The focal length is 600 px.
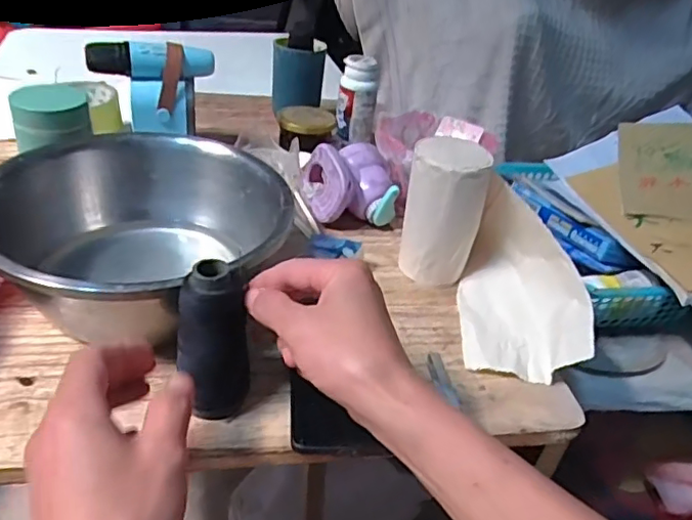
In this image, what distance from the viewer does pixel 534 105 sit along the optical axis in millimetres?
948

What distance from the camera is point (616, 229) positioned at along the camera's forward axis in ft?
2.248

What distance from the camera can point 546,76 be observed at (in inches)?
36.82

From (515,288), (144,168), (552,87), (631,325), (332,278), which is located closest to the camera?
(332,278)

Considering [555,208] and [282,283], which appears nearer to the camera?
[282,283]

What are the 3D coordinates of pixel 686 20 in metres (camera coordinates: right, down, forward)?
(0.580, -0.407, 1.018)

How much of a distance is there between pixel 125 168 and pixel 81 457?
0.290 m

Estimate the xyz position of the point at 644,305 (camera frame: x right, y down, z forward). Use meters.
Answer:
(0.336, 0.051, 0.671)

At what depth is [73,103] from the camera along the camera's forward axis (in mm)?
526

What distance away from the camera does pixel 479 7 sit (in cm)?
87.8

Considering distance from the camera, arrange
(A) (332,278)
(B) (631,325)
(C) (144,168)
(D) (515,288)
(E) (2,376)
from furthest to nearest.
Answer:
(B) (631,325), (D) (515,288), (C) (144,168), (E) (2,376), (A) (332,278)

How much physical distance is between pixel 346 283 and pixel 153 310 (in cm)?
15.9

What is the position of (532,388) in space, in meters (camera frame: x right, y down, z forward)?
(0.142, 0.098, 0.453)

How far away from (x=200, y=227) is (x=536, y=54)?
0.625 metres

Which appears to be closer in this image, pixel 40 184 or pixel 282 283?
pixel 282 283

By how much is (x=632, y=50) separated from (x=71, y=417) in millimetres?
1046

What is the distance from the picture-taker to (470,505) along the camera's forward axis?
0.270 metres

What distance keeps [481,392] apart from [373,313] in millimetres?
168

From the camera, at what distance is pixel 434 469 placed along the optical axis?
28.0 centimetres

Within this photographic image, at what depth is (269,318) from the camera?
0.337 meters

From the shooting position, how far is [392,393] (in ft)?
0.946

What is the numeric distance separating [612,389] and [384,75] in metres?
0.620

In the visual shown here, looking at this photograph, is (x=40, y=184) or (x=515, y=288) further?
(x=515, y=288)
